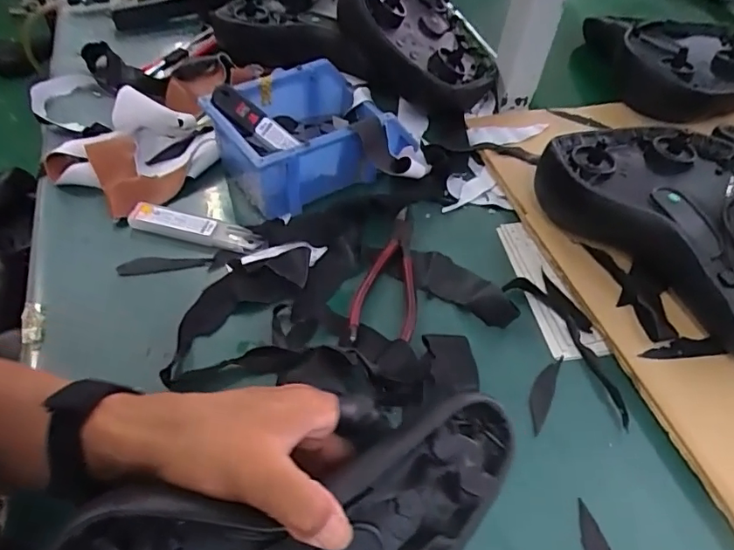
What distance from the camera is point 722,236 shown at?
439mm

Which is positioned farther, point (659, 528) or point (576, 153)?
point (576, 153)

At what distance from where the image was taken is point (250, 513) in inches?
8.65

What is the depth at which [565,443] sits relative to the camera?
375mm

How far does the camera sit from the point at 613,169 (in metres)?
0.469

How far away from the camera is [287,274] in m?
0.434

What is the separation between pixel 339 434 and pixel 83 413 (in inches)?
4.96

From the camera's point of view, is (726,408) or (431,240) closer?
(726,408)

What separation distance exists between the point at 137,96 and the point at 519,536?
21.24 inches

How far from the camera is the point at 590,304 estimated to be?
448mm

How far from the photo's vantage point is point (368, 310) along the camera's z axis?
44.1 centimetres

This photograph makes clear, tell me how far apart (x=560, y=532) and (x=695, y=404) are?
0.148 meters

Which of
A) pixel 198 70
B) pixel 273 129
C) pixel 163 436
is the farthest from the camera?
pixel 198 70

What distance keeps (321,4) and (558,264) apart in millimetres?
460

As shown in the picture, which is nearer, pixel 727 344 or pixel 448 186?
pixel 727 344

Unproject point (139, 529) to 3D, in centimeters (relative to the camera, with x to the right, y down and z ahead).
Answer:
(-9.3, 10.4, 21.3)

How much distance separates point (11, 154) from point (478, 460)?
194.9 cm

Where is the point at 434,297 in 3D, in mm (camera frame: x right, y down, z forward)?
(59, 19, 454)

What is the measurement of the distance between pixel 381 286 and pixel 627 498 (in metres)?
0.240

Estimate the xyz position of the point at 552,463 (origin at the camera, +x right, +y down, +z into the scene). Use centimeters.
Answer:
(12.9, 13.0, 36.2)

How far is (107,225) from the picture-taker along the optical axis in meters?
0.482

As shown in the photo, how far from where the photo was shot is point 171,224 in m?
0.468

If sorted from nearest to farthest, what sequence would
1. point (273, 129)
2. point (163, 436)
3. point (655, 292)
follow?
point (163, 436)
point (655, 292)
point (273, 129)
